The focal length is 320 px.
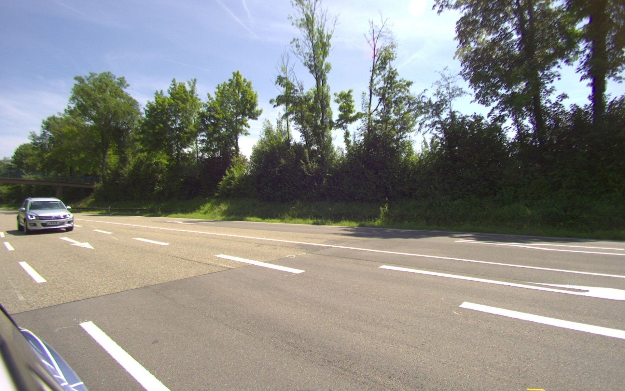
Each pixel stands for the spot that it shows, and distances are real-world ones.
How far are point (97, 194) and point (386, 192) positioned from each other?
51784 mm

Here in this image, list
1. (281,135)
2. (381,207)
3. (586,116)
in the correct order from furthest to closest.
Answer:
(281,135) → (381,207) → (586,116)

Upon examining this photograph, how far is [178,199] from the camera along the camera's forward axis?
39578 millimetres

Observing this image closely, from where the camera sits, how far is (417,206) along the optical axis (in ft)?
62.7

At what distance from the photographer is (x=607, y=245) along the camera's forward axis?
9.50 m

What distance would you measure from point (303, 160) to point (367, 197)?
23.1 feet

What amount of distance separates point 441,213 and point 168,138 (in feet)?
95.6

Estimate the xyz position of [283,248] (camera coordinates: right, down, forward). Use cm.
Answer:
(-72, 154, 955)

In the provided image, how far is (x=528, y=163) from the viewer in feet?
54.7

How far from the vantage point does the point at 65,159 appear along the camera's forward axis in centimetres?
5790

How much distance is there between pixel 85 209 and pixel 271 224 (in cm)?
4799

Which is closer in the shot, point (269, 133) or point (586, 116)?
point (586, 116)

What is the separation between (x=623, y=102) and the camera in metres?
15.1

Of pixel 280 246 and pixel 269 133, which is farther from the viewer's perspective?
pixel 269 133

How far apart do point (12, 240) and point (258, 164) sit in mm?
18730

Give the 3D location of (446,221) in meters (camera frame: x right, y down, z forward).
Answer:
(7.42, 1.42, 17.41)

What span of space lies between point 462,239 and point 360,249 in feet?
14.2

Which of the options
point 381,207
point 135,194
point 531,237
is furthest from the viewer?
point 135,194

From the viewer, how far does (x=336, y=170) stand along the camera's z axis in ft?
81.6

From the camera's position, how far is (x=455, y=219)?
56.4 ft

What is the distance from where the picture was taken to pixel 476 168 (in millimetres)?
18330

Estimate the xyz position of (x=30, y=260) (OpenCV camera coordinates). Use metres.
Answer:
(-7.07, 1.64, 8.28)
